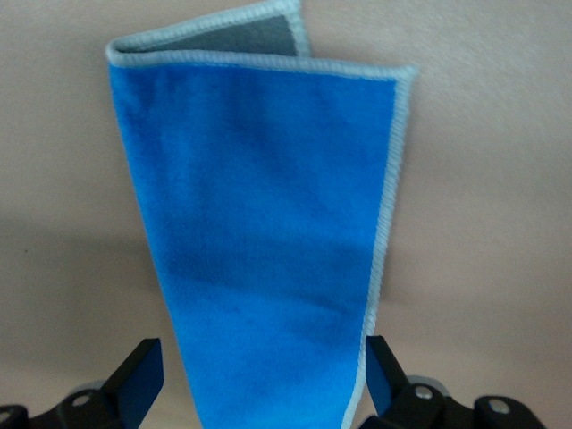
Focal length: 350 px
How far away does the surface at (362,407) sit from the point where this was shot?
22.6cm

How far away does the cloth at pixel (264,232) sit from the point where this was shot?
18.0cm

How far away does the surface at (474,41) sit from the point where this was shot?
13.9cm

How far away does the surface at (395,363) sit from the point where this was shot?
12.3cm

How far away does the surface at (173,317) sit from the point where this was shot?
20.5cm

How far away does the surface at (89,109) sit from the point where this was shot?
16.8cm

